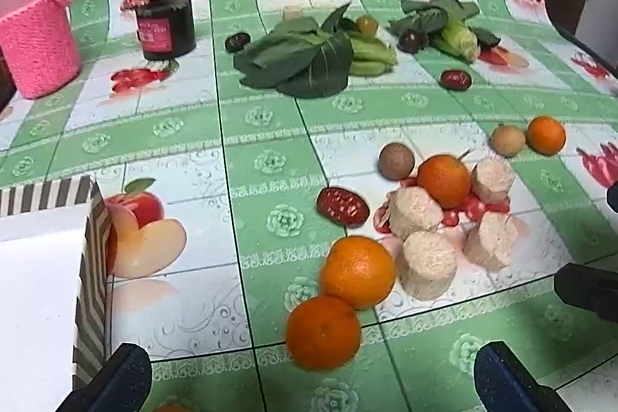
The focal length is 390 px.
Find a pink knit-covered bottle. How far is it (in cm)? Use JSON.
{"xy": [29, 5], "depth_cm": 23.2}
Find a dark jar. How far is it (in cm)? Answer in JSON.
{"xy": [165, 22], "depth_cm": 30.6}
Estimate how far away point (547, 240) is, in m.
0.207
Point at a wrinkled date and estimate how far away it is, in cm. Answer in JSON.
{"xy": [346, 208], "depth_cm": 19.9}
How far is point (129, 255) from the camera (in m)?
0.191
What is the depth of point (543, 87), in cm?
34.0
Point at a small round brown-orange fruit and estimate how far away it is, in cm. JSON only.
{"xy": [321, 330], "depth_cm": 14.3}
